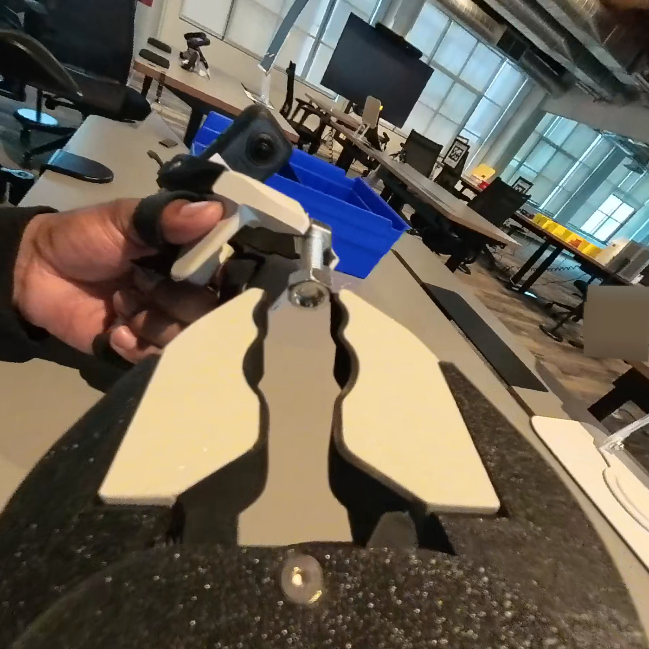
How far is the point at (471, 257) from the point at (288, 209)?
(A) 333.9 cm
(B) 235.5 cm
A
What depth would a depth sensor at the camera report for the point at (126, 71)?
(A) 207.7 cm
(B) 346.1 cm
A
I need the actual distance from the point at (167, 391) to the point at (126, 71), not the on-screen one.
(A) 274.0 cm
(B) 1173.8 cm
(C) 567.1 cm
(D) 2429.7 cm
A
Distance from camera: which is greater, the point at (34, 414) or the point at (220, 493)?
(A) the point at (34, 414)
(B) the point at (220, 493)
A
